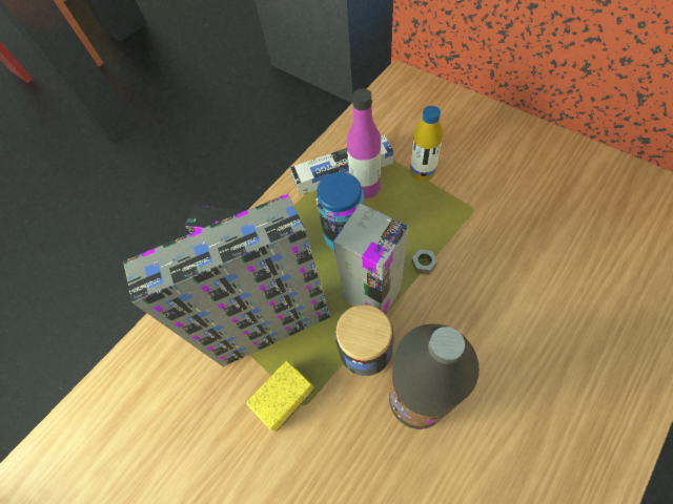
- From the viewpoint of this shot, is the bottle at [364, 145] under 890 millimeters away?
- Yes
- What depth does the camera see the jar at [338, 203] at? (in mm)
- 651 millimeters
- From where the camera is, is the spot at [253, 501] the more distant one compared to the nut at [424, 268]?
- No
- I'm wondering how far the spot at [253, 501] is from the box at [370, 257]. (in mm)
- 394 millimeters
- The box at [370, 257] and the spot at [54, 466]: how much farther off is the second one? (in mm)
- 115 millimeters
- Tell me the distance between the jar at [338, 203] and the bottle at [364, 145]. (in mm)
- 124 millimeters
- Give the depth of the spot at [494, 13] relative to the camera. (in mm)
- 785 millimeters
